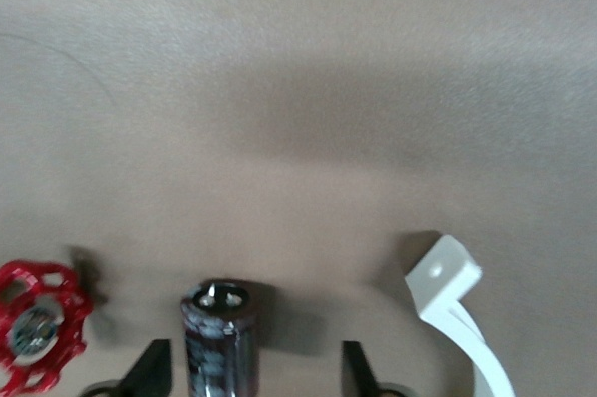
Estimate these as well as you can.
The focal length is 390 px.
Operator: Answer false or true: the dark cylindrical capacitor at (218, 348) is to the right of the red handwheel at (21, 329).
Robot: true
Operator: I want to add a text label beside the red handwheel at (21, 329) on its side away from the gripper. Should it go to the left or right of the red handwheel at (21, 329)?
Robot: left
